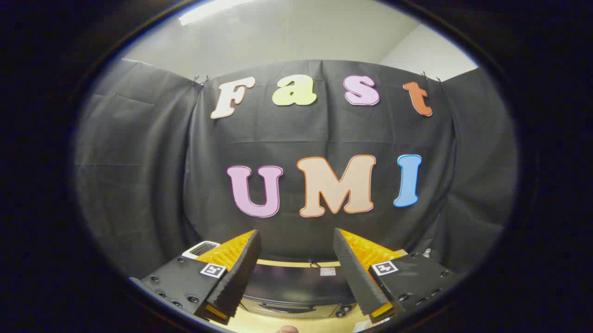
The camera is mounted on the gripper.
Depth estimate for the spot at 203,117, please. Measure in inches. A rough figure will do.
28 inches
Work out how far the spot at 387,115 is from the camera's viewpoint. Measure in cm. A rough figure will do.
62 centimeters
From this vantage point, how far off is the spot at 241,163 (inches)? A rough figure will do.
28 inches
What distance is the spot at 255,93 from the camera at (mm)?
681 millimeters
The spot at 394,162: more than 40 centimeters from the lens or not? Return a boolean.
True
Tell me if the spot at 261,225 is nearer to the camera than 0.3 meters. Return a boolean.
False
